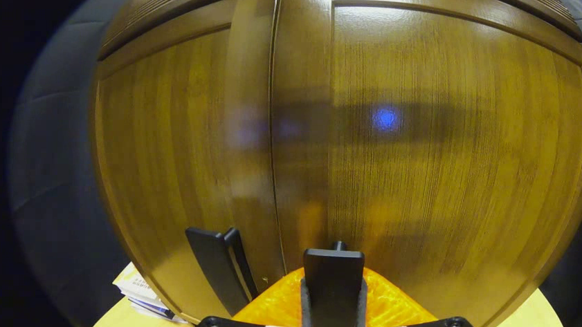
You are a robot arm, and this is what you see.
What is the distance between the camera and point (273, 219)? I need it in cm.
Depth: 14.0 cm.

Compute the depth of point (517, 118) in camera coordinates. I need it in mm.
About 81 mm.

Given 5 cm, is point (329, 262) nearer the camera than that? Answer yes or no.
no

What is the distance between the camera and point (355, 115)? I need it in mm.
It's roughly 115 mm from the lens.

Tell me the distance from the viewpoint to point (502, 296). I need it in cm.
10.2 cm, roughly.

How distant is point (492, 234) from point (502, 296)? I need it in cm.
That's roughly 11.4 cm.

